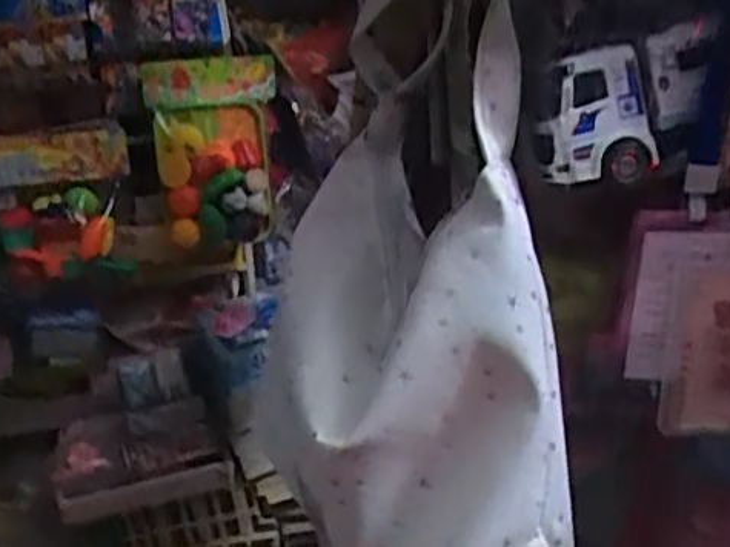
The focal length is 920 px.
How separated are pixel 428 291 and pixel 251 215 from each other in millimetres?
1009

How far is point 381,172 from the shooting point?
0.68m

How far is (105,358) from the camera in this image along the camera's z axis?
5.114ft

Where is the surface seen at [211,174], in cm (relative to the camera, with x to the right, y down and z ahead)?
(-24.5, -15.8, 145.7)

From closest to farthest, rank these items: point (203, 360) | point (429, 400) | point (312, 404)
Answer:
point (429, 400) < point (312, 404) < point (203, 360)

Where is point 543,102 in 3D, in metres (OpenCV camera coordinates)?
(0.109, -0.105, 0.563)

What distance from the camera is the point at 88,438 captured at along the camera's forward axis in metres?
1.52

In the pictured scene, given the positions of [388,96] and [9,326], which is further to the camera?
[9,326]

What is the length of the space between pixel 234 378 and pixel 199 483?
0.607 feet

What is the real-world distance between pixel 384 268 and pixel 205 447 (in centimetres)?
98.5

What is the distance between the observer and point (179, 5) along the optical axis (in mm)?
1364

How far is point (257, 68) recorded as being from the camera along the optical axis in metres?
1.45

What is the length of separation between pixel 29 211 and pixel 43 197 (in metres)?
0.03

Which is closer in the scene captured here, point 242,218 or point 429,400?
point 429,400

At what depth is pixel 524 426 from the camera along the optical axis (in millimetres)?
541

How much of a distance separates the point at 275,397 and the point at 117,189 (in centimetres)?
90.3

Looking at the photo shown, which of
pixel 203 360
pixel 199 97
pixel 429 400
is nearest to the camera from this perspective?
pixel 429 400

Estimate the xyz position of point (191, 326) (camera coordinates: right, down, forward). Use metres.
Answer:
(-0.301, 0.092, 1.586)

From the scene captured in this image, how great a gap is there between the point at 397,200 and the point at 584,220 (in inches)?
6.62

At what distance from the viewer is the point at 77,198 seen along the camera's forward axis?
1.45 m

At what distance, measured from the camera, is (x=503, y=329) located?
0.53 metres

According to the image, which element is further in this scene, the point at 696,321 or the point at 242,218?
the point at 242,218

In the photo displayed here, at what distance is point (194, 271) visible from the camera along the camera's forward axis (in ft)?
5.07
